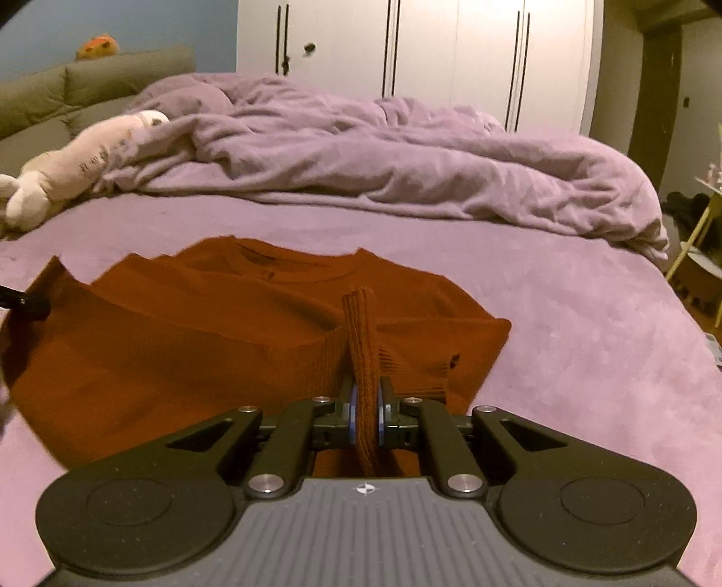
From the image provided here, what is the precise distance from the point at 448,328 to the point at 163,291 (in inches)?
12.06

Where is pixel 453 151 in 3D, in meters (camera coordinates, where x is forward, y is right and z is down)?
(0.585, 0.167, -0.289)

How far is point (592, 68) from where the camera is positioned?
135.3 cm

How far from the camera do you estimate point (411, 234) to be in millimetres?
508

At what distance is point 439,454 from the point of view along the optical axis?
0.066m

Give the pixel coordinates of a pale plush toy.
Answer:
(76,166)

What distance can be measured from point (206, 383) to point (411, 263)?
0.994ft

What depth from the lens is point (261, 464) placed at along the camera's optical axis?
61 mm

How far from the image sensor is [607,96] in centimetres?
255.0

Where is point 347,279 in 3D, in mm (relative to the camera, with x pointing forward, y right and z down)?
(376, -21, -27)

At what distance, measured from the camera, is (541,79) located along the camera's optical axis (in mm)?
1536

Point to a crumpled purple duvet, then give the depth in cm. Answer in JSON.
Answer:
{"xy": [384, 163], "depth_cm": 57.1}

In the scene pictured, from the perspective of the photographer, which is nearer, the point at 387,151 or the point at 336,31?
the point at 387,151

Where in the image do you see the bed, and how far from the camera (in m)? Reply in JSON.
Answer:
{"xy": [586, 316], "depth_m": 0.343}

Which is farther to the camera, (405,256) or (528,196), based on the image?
(528,196)

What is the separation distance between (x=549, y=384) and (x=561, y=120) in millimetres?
2142

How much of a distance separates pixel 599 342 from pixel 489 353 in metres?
0.152

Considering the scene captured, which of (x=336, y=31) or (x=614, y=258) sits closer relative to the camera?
(x=614, y=258)

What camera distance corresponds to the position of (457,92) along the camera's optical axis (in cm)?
177.9

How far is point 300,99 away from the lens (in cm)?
88.2
